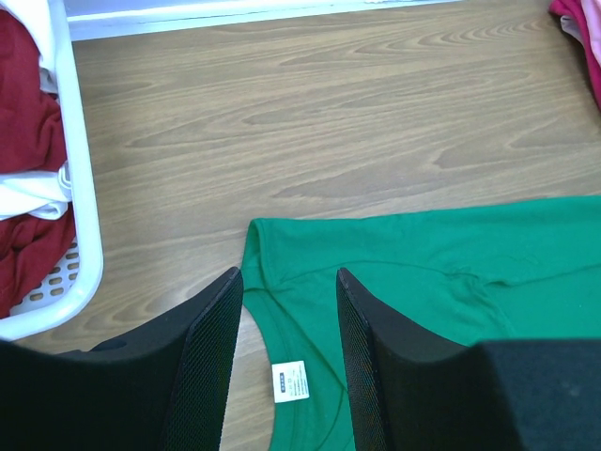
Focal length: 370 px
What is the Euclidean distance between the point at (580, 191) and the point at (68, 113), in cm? 53.1 cm.
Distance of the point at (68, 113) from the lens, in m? 0.260 m.
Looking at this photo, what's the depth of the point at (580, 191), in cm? 43.4 cm.
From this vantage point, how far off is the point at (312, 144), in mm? 403 mm.
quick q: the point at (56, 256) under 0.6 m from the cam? Yes.
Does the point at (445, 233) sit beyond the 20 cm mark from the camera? Yes.
